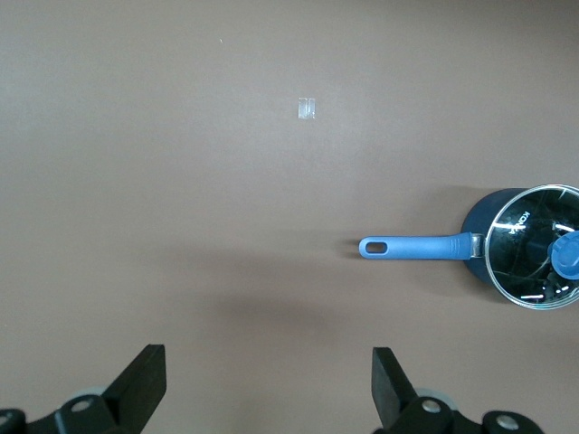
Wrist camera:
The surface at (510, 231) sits 46.7 cm from the camera.
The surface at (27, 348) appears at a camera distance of 55.0 cm.
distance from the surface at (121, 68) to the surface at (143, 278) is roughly 31.8 cm
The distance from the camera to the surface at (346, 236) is 54.3 cm.
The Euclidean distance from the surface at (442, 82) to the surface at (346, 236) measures 27.3 cm.
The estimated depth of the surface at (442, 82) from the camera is 52.3 cm.
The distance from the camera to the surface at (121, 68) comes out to 51.2 cm.
